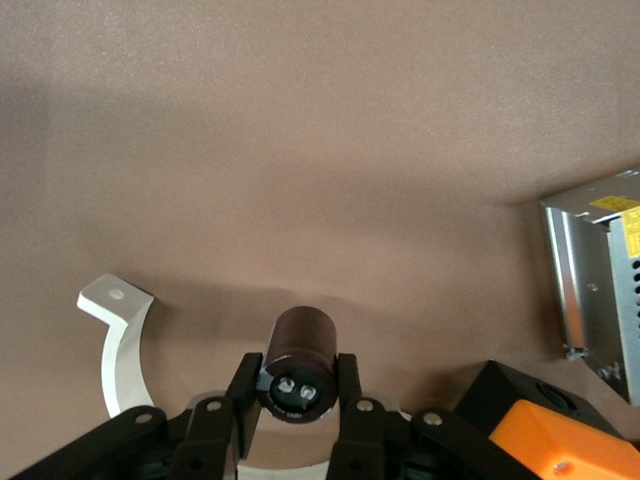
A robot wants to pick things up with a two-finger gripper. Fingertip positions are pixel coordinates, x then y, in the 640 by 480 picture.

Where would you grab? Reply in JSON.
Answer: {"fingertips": [[91, 344], [167, 341]]}

